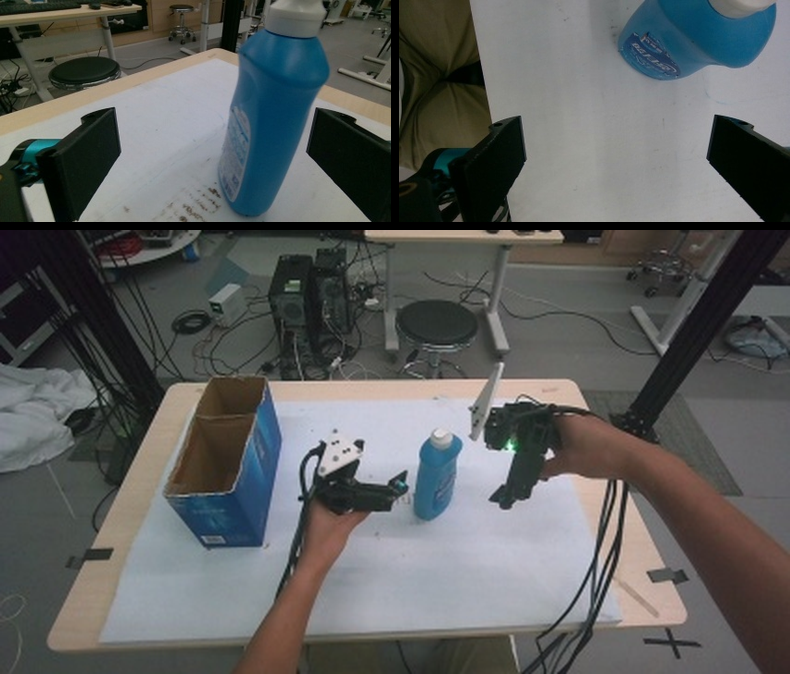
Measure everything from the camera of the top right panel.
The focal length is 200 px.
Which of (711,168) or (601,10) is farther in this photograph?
(711,168)

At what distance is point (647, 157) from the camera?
286mm

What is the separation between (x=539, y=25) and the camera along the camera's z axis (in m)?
0.267

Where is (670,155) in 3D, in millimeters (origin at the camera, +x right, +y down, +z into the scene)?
(110, 63, 287)

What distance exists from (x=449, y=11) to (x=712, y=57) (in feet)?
1.494

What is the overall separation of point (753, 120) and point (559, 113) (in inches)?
10.92

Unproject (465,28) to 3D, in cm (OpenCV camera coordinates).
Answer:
(-25.4, -16.3, 39.3)

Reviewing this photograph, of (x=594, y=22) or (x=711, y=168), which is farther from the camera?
(x=711, y=168)

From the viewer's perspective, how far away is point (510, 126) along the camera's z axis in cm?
8.8

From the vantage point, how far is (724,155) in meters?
0.089

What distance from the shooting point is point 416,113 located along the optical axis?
380 mm

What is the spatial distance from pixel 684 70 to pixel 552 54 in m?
0.168

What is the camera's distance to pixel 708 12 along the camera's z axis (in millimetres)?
106

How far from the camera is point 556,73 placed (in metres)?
0.273

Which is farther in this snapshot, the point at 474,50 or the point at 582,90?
the point at 474,50

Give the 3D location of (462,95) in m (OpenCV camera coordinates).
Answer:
(-0.275, -0.031, 0.418)

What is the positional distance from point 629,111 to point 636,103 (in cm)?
1.5

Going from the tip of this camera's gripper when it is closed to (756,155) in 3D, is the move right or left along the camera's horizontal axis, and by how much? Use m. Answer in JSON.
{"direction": "right", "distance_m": 0.050}

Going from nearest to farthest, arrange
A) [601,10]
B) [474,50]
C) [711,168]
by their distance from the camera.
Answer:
[601,10]
[711,168]
[474,50]

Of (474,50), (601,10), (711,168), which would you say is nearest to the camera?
(601,10)

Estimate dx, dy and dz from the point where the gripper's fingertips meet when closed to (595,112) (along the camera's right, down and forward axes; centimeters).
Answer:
(-0.6, -0.4, 16.7)

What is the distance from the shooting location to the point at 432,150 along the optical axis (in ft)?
1.239

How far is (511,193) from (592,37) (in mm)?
245

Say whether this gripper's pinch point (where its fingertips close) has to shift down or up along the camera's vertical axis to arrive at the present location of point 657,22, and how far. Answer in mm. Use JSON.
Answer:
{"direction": "up", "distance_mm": 67}

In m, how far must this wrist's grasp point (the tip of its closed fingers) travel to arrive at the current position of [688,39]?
0.070

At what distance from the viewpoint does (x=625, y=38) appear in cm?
21.6

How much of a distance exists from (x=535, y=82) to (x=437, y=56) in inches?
11.36
